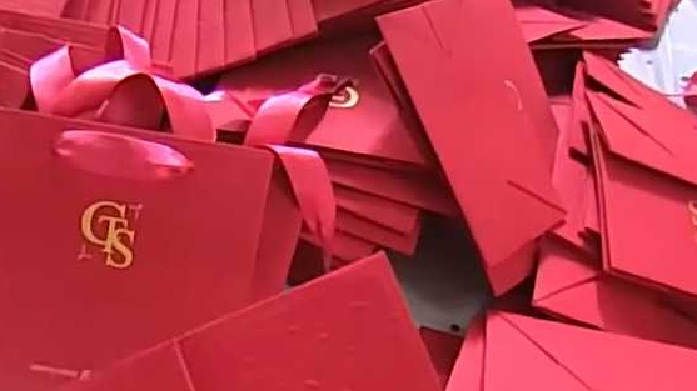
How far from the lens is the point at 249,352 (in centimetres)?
24.7

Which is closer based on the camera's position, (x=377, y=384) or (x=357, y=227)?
(x=377, y=384)

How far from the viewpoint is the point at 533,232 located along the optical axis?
0.42m

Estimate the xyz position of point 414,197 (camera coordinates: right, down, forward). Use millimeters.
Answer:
(35, 1, 414)

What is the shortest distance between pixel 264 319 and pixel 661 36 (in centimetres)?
61.3

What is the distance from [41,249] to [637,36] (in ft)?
1.58

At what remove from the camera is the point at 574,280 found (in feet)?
1.37

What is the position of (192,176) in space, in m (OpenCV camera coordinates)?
(-0.076, -0.009, 0.373)

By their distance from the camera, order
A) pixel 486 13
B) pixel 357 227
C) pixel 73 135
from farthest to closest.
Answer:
pixel 486 13
pixel 357 227
pixel 73 135

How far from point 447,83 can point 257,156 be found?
108 mm

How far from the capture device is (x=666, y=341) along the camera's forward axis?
41.6 centimetres

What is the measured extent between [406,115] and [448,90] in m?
0.03

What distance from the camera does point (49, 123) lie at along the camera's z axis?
0.38 m

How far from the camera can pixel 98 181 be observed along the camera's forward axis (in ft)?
1.21

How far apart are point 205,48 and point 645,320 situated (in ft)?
0.96

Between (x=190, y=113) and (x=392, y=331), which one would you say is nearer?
(x=392, y=331)

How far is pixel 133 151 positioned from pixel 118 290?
67 millimetres

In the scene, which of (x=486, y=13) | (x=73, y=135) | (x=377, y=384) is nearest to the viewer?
(x=377, y=384)

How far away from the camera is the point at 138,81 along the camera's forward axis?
1.245 feet

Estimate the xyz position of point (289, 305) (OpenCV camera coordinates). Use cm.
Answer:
(-1.9, 3.5, 24.8)

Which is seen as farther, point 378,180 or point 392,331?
point 378,180

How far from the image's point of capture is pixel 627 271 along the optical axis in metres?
0.41

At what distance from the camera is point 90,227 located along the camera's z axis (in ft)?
1.21
